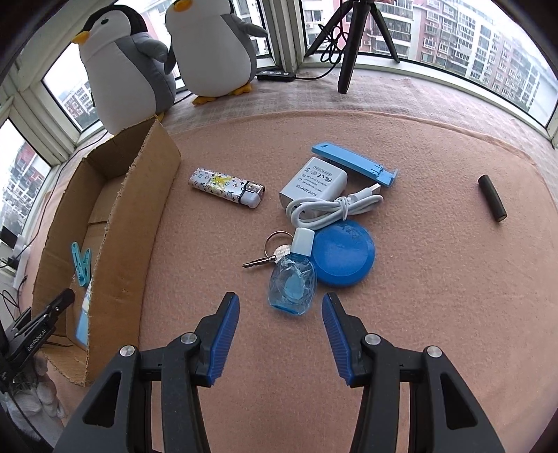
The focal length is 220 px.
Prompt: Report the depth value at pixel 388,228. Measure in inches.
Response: Its depth is about 6.2 inches.

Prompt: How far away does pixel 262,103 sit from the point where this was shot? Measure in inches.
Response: 10.3 inches.

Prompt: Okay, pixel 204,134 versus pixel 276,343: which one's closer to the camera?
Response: That's pixel 276,343.

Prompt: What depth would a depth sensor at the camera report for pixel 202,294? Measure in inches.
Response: Around 6.2 inches.

